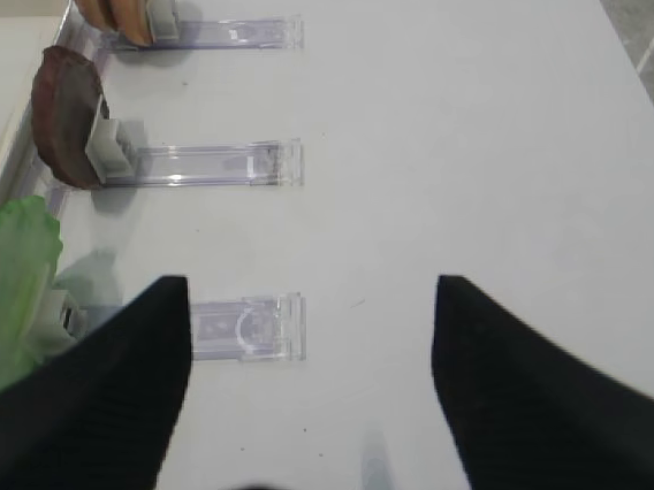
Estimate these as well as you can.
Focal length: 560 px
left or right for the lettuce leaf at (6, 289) Left.
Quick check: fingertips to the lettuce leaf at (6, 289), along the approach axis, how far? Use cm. 13.0 cm.
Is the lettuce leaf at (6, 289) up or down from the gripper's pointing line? Down.
